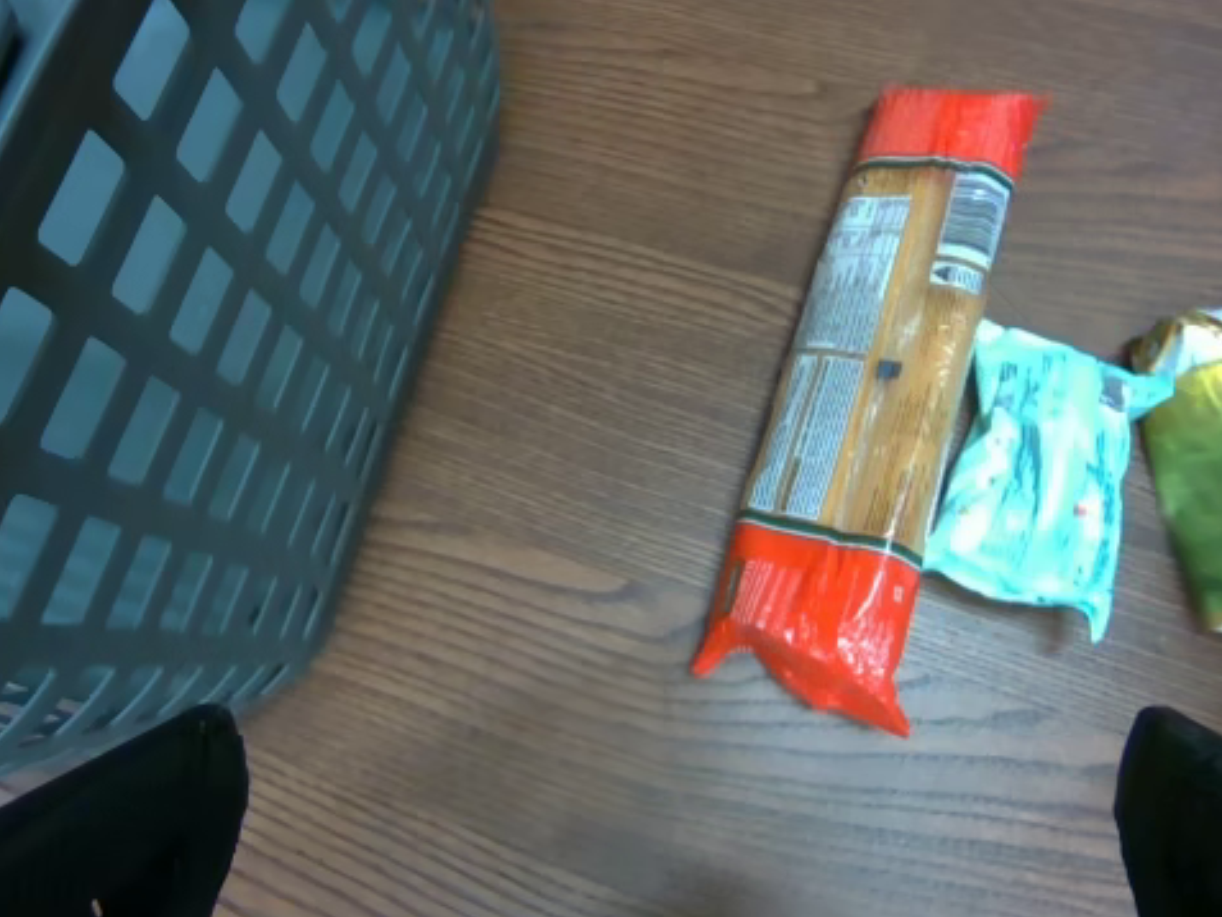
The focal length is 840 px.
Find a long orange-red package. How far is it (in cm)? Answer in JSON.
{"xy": [821, 575], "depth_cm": 33.0}
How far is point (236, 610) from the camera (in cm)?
27.3
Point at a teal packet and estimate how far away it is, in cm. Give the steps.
Position in the image: (1031, 531)
Opposite edges: (960, 459), (1120, 503)
Span in pixels = √((1120 - 960)² + (503 - 459)²) = 166 px
True span ≈ 6.4 cm
Depth = focal length × true span / span in pixels = 840 × 6.4 / 166 = 32.4 cm
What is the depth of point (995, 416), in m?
0.358
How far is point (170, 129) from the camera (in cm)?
18.2
